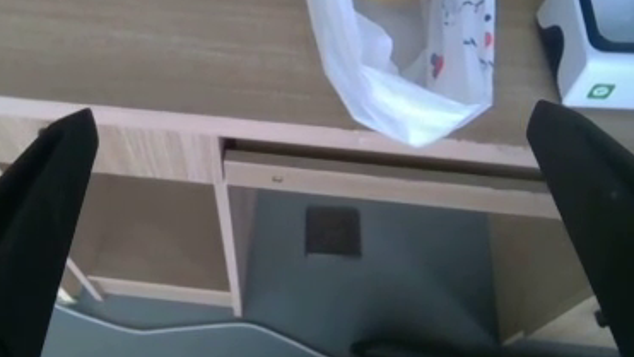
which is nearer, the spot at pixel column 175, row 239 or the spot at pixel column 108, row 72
The spot at pixel column 108, row 72
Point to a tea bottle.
This photo doesn't show any tea bottle.
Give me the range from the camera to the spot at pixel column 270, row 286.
113.6 centimetres
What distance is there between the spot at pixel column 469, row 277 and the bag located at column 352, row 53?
86.9 centimetres
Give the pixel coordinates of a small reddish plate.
This photo doesn't show any small reddish plate.
